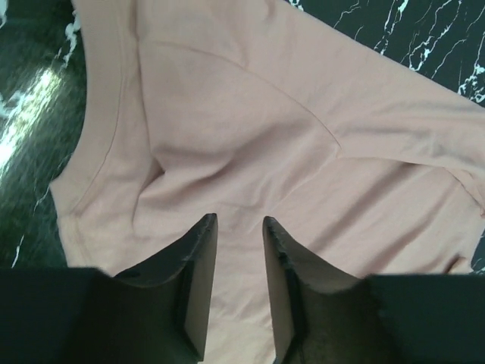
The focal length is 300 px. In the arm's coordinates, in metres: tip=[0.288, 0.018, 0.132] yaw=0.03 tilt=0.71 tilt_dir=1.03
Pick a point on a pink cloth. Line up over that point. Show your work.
Pink cloth: pixel (239, 110)
Spot straight below the gripper: (181, 169)
Offset right in the picture ≈ 0.054 m
Offset up in the picture ≈ 0.050 m
Picture right, in the arm's axes = (cos(yaw), sin(yaw)) = (cos(0.03), sin(0.03)) = (1.000, 0.030)
Picture up, in the arm's axes = (-sin(yaw), cos(yaw)) = (-0.030, 1.000)
Move = offset right × picture right + offset up × picture up = 0.054 × (1.000, 0.030) + 0.050 × (-0.030, 1.000) = (0.052, 0.052) m
New position = tip + move = (0.288, 0.018) + (0.052, 0.052) = (0.340, 0.070) m
Length of the move = √(0.052² + 0.052²) = 0.074 m
Already lined up (within 0.02 m)? 0.074 ≥ 0.02, so no
